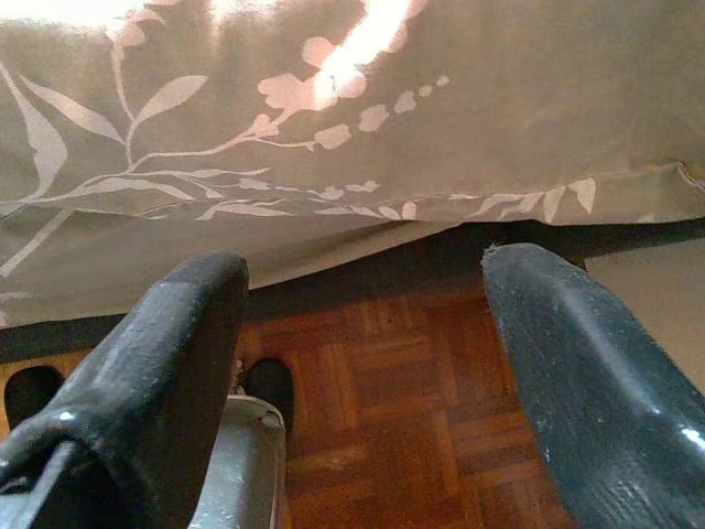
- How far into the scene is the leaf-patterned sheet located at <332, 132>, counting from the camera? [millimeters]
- 191 millimeters
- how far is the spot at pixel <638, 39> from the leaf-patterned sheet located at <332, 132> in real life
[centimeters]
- 12.7 centimeters
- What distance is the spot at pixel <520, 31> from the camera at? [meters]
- 0.166 meters
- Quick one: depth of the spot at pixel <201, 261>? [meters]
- 0.087 meters
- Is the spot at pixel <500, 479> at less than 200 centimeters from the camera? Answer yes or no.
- Yes
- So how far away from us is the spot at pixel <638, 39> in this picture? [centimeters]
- 17.4 centimeters
